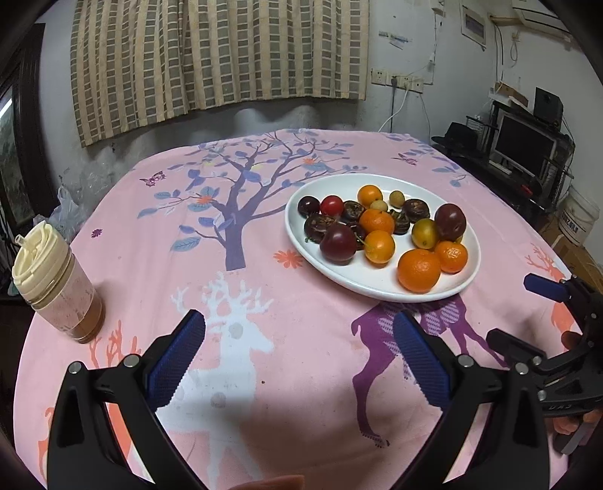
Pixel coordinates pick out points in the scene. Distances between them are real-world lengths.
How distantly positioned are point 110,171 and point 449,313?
1.426 metres

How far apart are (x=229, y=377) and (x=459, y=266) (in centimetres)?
25.7

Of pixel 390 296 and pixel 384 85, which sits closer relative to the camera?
pixel 390 296

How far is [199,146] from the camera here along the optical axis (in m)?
0.589

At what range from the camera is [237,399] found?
147 mm

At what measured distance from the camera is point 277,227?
0.305 meters

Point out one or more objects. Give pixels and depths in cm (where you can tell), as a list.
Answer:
- cream lid (41, 261)
- red cherry tomato (332, 205): 28.3 cm
- white plate (302, 241)
- monitor (524, 147)
- white bucket (579, 219)
- plastic bag (68, 215)

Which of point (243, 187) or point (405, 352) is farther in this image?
point (243, 187)

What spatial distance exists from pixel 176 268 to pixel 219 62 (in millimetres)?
871

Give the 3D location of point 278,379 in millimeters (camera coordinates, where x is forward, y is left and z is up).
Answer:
(163, 16, -104)

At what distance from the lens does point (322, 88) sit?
2.565ft

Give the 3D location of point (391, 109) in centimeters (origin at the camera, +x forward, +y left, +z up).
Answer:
(101.7, -50.4, 75.1)

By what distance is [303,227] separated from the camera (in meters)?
0.285

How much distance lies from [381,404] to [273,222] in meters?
0.251

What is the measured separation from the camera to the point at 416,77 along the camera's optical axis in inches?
35.26

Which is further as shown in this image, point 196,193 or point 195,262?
point 196,193

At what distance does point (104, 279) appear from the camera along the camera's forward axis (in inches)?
8.93

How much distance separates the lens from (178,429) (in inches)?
4.72
